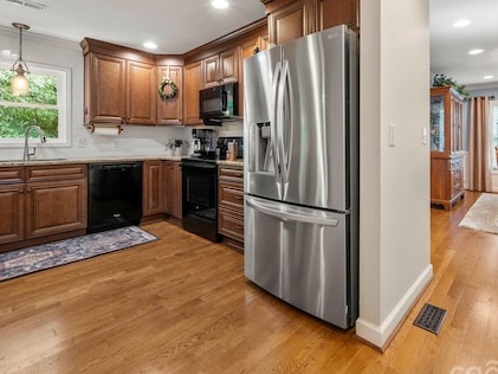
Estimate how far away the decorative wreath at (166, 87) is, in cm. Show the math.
Opposite edges: (167, 77), (167, 100)
Physical size ~ 34.1 cm
Size in pixels = 100 - 77 = 23 px
Focal length ~ 290 px
Depth = focal length * physical size / size in pixels = 290 * 34.1 / 23 = 430.0 cm
